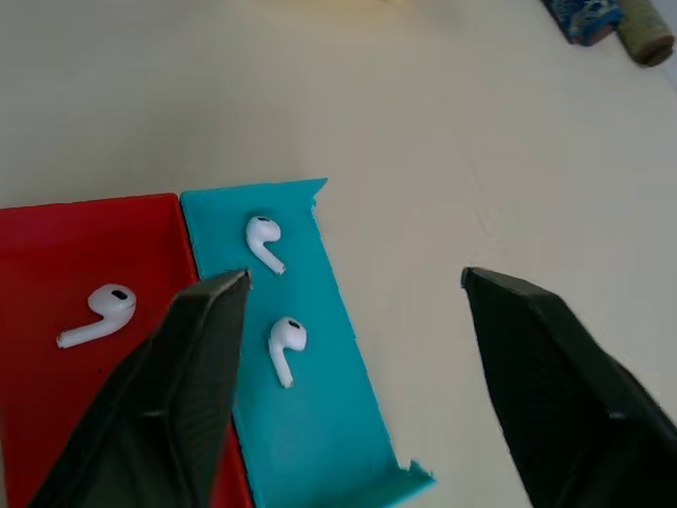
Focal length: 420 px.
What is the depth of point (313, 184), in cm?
22.9
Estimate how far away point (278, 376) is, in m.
0.204
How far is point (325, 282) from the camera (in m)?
0.237
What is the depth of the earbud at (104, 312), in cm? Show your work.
True size ≈ 3.3 cm
Edges: (71, 346), (128, 289)
Size in pixels = sqrt((128 - 71)^2 + (346 - 289)^2) = 81 px
Distance = focal length * true size / size in pixels = 420 * 3.3 / 81 = 17.1 cm
